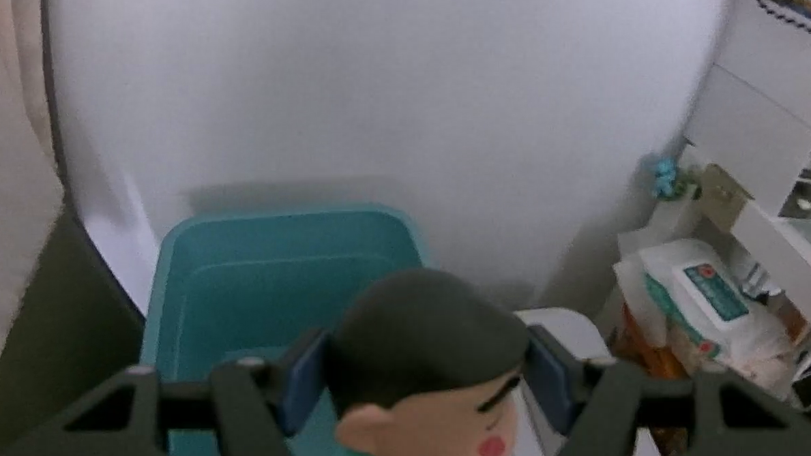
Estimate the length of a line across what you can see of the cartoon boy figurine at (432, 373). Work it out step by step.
Real size ≈ 5.0 cm
Edge pixels: (326, 359), (516, 385)
Size in pixels = sqrt((516 - 326)^2 + (385 - 359)^2) = 192 px
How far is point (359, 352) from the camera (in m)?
0.123
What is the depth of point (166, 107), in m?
0.371
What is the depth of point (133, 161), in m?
0.390
